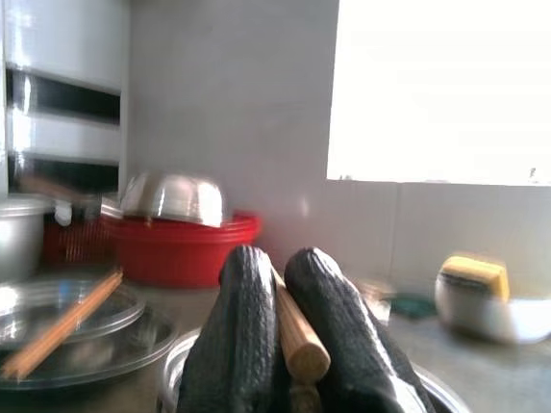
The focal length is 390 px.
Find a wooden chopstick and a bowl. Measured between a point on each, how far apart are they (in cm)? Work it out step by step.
Wooden chopstick: pixel (26, 360), depth ≈ 23.7 cm
Bowl: pixel (182, 197), depth ≈ 63.8 cm
Difference across the image ≈ 13.1 cm
Depth difference = 63.8 − 23.7 = 40.1 cm
Straight-line distance = √(difference across the image² + depth difference²) = √(13.1² + 40.1²) = 42.2 cm
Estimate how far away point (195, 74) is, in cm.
89.8
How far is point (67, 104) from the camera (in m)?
0.94
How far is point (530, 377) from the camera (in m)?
0.38
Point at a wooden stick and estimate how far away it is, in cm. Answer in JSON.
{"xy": [308, 360], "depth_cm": 6.0}
